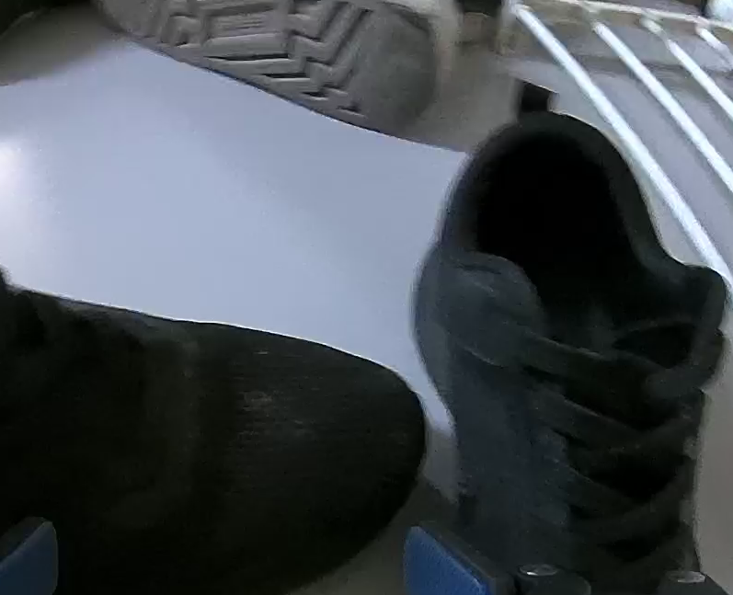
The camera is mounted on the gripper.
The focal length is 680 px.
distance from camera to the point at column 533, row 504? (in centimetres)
around 18.1 centimetres
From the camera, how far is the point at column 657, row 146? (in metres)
around 0.448 metres
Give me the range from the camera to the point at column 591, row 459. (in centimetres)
around 17.9 centimetres
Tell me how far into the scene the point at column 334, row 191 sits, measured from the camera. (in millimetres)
around 372 millimetres
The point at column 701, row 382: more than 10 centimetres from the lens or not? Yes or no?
yes
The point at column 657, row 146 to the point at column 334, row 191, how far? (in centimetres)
around 24.4 centimetres
